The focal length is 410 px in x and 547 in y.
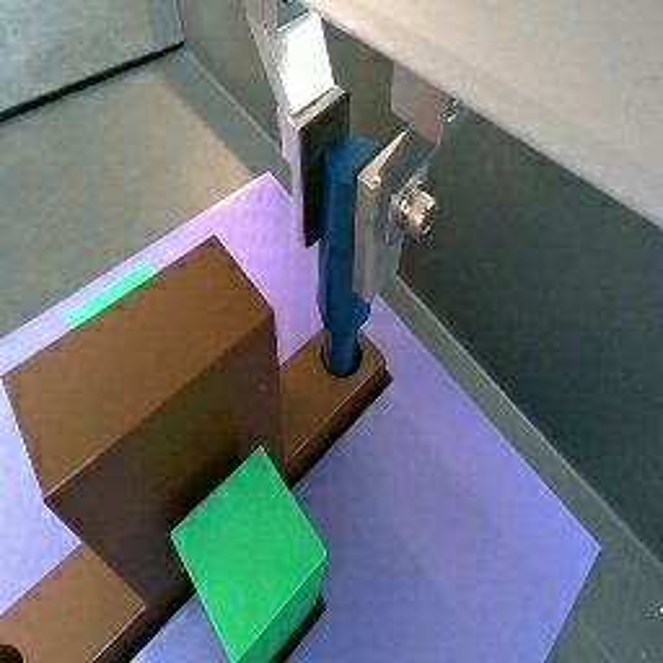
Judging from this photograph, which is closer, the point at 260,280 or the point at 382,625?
the point at 382,625

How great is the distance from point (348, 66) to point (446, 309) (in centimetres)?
14.4

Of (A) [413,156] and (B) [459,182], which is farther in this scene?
(B) [459,182]

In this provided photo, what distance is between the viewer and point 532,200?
222 mm

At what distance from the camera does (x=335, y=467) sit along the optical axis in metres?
0.173

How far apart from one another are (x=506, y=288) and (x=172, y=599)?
213 mm

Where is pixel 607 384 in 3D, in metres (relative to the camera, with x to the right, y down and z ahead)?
(0.153, 0.022, 0.217)

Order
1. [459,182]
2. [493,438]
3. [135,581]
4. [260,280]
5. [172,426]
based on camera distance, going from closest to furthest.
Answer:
[172,426]
[135,581]
[493,438]
[260,280]
[459,182]

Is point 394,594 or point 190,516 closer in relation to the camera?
point 190,516

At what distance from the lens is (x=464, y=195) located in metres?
0.249

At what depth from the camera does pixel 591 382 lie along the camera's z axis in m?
0.222

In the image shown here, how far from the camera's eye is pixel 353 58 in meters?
0.274

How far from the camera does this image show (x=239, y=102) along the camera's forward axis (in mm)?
376

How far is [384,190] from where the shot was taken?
115 millimetres

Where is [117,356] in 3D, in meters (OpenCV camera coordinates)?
(-0.050, 0.005, 0.097)

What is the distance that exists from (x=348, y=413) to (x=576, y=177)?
148mm

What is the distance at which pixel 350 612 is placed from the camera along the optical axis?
149 mm

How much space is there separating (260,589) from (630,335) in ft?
0.674

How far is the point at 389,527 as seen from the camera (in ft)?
0.537

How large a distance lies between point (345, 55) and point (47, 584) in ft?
0.901

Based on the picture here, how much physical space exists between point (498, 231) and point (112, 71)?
0.368 metres

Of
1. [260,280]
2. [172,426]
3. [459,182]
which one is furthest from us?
[459,182]

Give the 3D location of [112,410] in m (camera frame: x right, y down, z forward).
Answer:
(-0.046, 0.013, 0.087)
